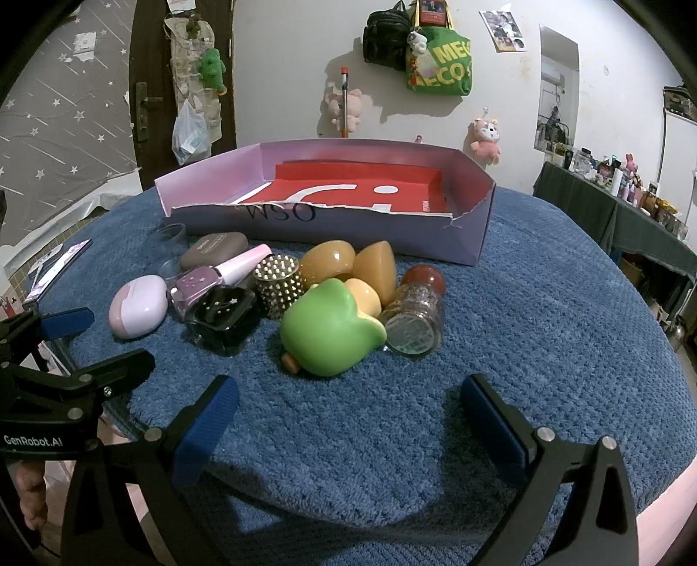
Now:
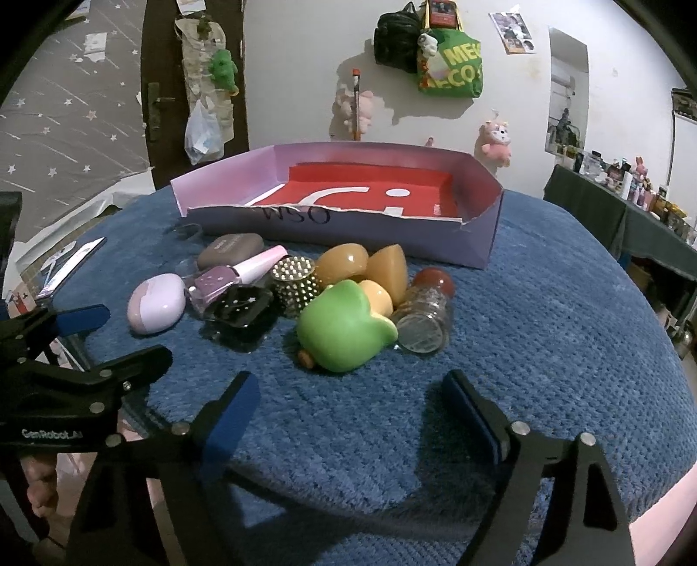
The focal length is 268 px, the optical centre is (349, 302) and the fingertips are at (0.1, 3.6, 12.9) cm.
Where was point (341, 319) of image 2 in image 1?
[326, 320]
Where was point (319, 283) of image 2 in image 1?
[303, 283]
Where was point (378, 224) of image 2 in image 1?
[366, 220]
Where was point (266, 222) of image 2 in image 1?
[250, 221]
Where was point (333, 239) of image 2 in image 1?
[320, 237]
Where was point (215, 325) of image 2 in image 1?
[196, 328]
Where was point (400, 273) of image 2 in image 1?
[388, 271]
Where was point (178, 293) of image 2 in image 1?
[160, 295]
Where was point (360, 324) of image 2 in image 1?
[346, 325]
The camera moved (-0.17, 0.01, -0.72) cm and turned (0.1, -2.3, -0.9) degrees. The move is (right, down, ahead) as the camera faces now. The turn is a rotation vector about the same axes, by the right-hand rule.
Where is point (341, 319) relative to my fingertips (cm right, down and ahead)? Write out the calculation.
In image 1: (326, 320)
Lens distortion: small
With the camera's turn undone = (326, 320) rotated by (-0.1, 2.3, 0.9) degrees = (337, 320)
Shift in x = 337 - 341 = -4 px, too small to triangulate
Depth by eye ~ 11.8 cm
Right of the camera = (x - centre x) * depth / focal length = (341 - 349) * 11.8 / 268 = -0.4 cm
Down from the camera = (y - centre y) * depth / focal length = (319 - 302) * 11.8 / 268 = 0.7 cm
Offset = (right, down, depth) - fingertips = (-0.4, 0.7, 11.8) - (0.1, 3.6, 12.9) = (-0.5, -2.9, -1.1) cm
If I closed now, would that point be between the fingertips? no
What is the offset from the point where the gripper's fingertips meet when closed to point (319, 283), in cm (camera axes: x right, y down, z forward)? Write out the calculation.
In image 1: (303, 283)
Lens distortion: small
With the camera's turn undone = (303, 283) rotated by (-0.1, 2.3, 0.9) degrees = (314, 283)
Shift in x = 314 - 319 = -5 px, too small to triangulate
Depth by eye ~ 15.5 cm
Right of the camera = (x - centre x) * depth / focal length = (319 - 349) * 15.5 / 268 = -1.7 cm
Down from the camera = (y - centre y) * depth / focal length = (283 - 302) * 15.5 / 268 = -1.1 cm
Offset = (right, down, depth) - fingertips = (-1.7, -1.1, 15.5) - (0.1, 3.6, 12.9) = (-1.8, -4.7, 2.6) cm
If I closed now, would that point be between the fingertips? no
